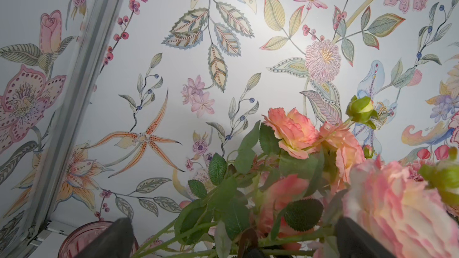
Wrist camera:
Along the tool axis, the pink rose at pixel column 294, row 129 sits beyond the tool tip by 0.13 m.
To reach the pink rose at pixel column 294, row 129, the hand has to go right.
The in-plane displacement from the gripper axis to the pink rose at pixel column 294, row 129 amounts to 0.06 m right and 0.03 m down.
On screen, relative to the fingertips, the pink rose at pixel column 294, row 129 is higher.
